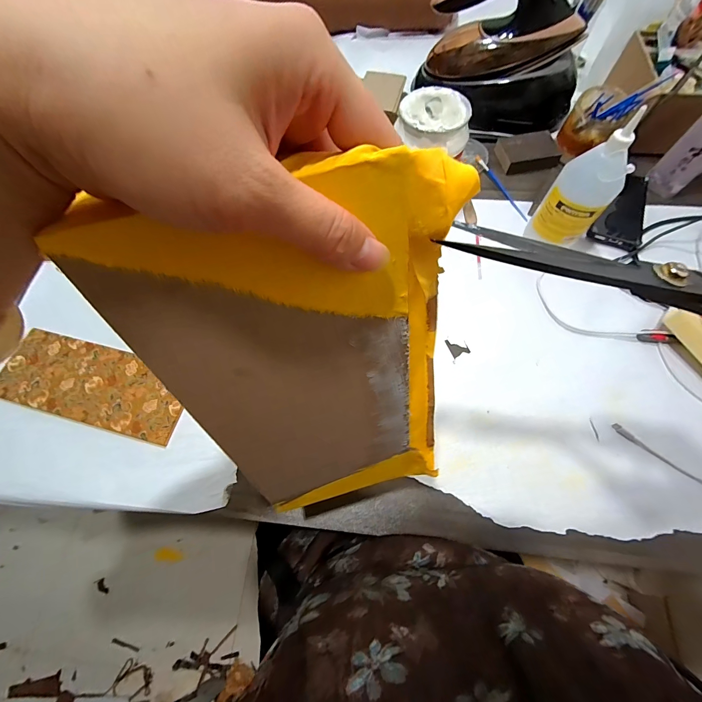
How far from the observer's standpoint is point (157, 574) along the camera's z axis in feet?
3.36

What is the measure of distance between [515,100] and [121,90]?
82.9 centimetres

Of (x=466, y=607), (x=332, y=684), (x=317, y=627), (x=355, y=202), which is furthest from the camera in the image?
(x=466, y=607)

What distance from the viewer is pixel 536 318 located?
0.47 m

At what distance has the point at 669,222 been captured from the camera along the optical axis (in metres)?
0.53

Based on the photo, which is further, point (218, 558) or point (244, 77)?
point (218, 558)

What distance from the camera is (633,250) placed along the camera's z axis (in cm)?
51.2

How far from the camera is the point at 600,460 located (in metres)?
0.40

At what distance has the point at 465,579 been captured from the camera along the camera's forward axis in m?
0.26

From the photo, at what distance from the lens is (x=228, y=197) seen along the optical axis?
0.09 m

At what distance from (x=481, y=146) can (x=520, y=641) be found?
72.5 centimetres

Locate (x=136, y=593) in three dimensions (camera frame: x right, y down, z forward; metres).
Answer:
(-0.672, 0.760, 0.989)

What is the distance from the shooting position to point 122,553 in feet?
3.32

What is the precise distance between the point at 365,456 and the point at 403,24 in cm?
100.6

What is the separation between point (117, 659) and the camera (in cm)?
92.5

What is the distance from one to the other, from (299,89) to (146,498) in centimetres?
47.0

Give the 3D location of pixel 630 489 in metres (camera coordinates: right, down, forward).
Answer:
(0.339, 0.168, 0.384)

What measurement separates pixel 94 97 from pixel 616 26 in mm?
996

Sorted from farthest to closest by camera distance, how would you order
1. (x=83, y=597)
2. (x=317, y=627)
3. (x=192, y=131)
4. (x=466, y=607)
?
(x=83, y=597) → (x=466, y=607) → (x=317, y=627) → (x=192, y=131)

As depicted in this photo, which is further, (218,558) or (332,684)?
(218,558)

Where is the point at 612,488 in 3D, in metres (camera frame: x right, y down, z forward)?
(0.318, 0.167, 0.384)

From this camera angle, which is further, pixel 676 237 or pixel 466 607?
pixel 676 237

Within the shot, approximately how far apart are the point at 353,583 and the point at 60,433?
1.441ft
